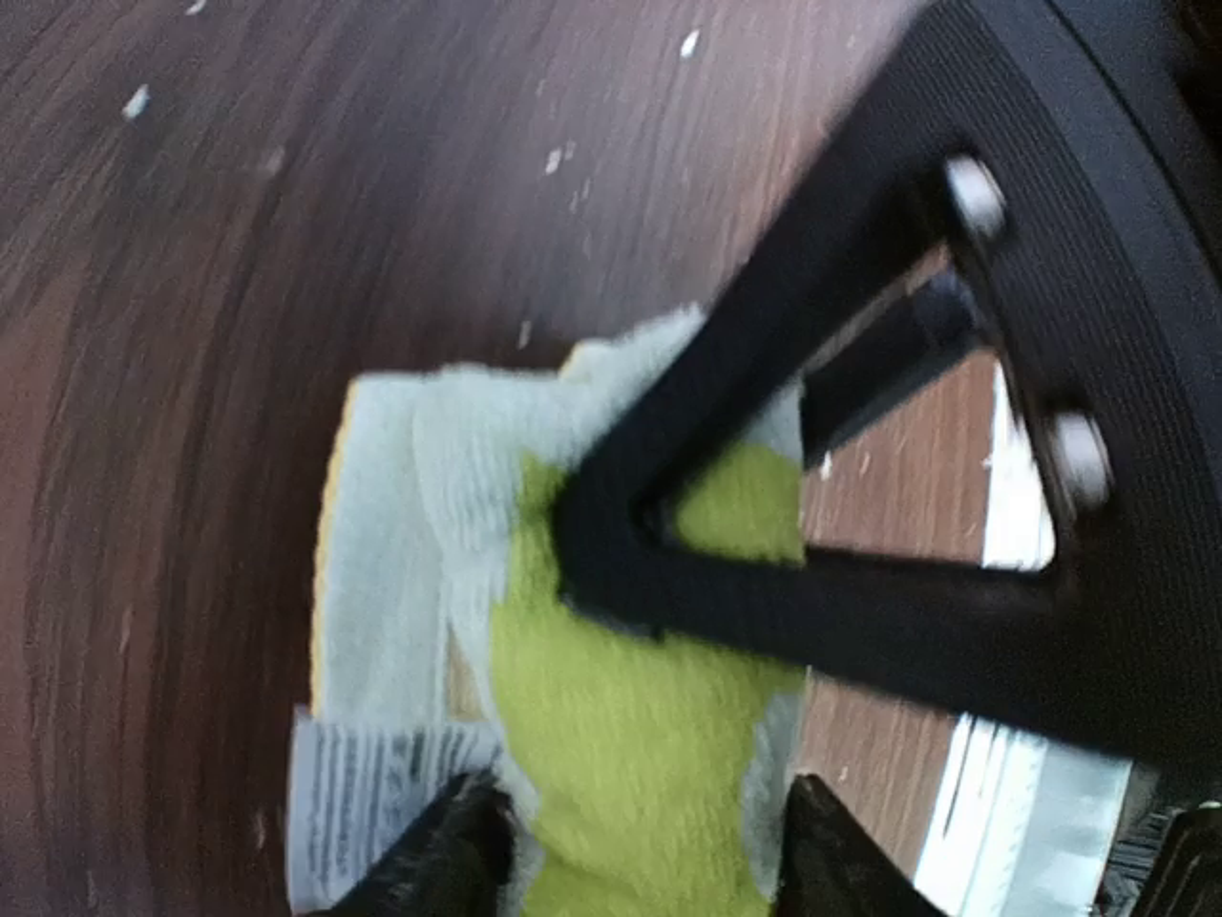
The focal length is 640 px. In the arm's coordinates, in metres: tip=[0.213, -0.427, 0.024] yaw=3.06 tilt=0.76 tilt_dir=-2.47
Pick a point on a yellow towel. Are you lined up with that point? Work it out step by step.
Yellow towel: pixel (631, 767)
Spot straight below the gripper: (634, 810)
Offset right in the picture ≈ -0.012 m
Offset up in the picture ≈ 0.016 m
Picture right, in the arm's axes = (cos(yaw), sin(yaw)) = (cos(3.06), sin(3.06)) = (-0.997, 0.082)
Picture up, in the arm's axes = (-sin(yaw), cos(yaw)) = (-0.082, -0.997)
Move = offset right × picture right + offset up × picture up = -0.012 × (-0.997, 0.082) + 0.016 × (-0.082, -0.997) = (0.011, -0.017) m
Goal = tip + move = (0.213, -0.427) + (0.011, -0.017) = (0.224, -0.444) m
Distance to move = √(0.011² + (-0.017)²) = 0.02025 m
Lined up (within 0.02 m)? 0.02025 ≥ 0.02, so no
